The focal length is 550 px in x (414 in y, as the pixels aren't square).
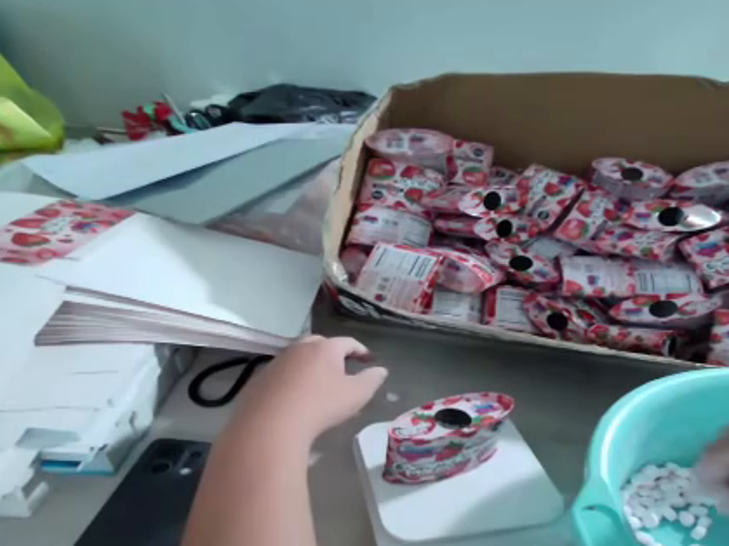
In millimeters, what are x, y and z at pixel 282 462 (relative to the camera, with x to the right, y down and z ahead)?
(-46, 140, 291)

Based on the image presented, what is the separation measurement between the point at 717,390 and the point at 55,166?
2.757 ft

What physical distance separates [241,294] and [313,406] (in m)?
0.215

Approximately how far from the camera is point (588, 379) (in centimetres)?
54.4

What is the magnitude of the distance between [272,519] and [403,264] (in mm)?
322

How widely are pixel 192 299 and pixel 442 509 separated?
0.303 meters

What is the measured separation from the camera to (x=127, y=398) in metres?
0.400

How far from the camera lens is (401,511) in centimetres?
32.1

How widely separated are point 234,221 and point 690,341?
49.3 cm

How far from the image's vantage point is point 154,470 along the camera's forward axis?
1.267 feet

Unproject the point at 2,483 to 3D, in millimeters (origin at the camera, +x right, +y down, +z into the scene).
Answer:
(-219, 170, 326)

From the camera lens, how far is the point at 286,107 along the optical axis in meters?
1.061

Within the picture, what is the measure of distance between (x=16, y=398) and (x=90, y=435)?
0.061 metres

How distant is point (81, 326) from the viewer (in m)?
0.439

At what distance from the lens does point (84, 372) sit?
1.316ft

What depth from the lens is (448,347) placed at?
0.581m

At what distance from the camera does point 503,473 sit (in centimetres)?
35.3

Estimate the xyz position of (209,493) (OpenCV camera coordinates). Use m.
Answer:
(-0.082, 0.155, 0.275)
